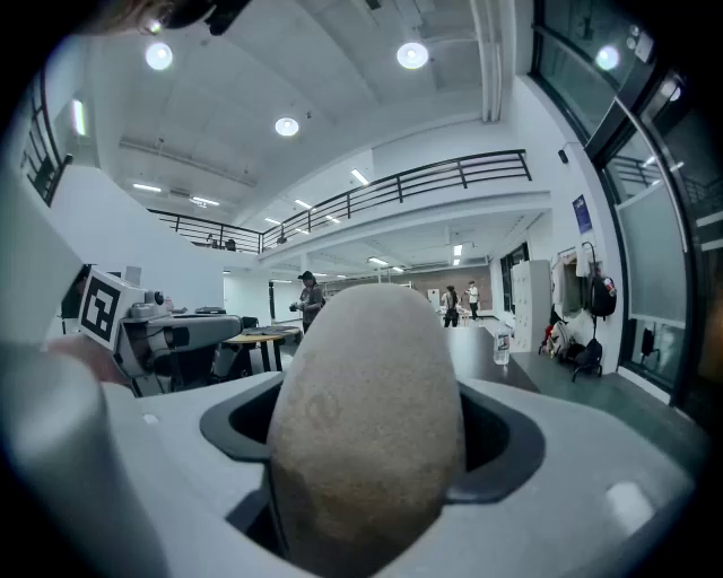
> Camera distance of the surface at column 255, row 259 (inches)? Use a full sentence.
The estimated depth of the surface at column 255, row 259 from the camera is 210.5 inches.
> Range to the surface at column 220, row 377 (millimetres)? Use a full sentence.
The z-distance from the camera to the surface at column 220, row 377 is 1793 millimetres.
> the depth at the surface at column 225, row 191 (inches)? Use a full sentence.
The estimated depth of the surface at column 225, row 191 from the camera is 202.3 inches.
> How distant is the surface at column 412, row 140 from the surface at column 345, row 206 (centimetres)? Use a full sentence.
The distance from the surface at column 345, row 206 to the surface at column 412, row 140 is 233.0 centimetres.
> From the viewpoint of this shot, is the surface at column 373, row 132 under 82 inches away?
Nope.
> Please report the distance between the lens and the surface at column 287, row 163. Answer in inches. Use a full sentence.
Seen from the camera, the surface at column 287, row 163 lies at a depth of 174.3 inches.
